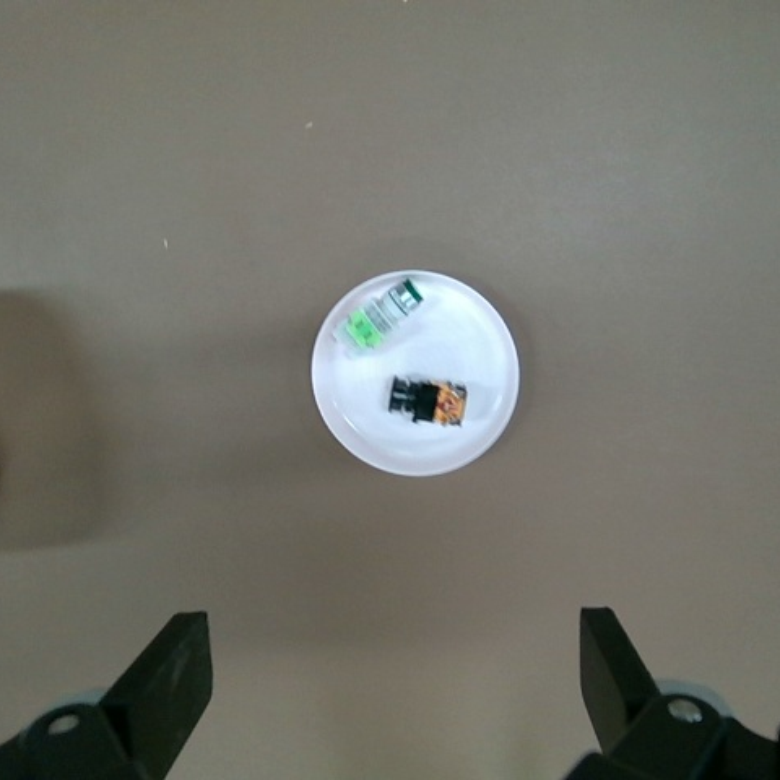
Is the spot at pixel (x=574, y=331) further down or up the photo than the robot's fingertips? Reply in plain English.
The spot at pixel (x=574, y=331) is further up in the photo.
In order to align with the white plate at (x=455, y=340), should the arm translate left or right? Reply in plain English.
Relative to the end effector, the white plate at (x=455, y=340) falls on the right.
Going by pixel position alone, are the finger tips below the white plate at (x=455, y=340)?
Yes.
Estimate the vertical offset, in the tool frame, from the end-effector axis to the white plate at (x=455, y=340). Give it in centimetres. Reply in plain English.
In the wrist camera image, the vertical offset of the white plate at (x=455, y=340) from the gripper's pointing line is 5.9 centimeters up.
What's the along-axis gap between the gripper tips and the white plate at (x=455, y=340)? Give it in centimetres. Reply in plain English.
The forward offset of the white plate at (x=455, y=340) from the gripper's fingertips along the gripper's pointing direction is 41.3 centimeters.
